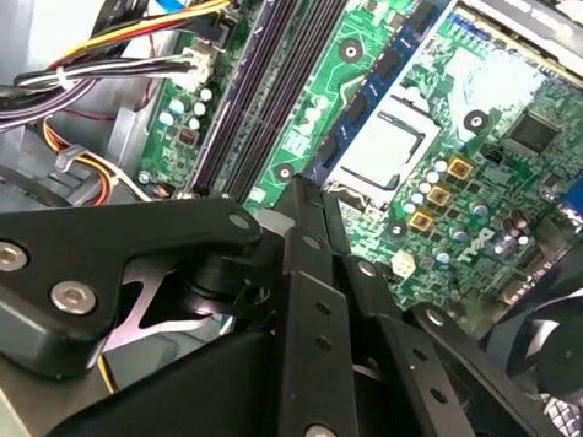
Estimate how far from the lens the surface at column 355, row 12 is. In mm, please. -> 241
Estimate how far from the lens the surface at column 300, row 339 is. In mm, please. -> 80
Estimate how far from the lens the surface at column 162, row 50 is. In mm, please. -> 265
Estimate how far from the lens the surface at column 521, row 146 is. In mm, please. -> 264
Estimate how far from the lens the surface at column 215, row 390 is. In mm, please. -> 71
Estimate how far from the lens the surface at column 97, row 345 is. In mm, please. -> 69
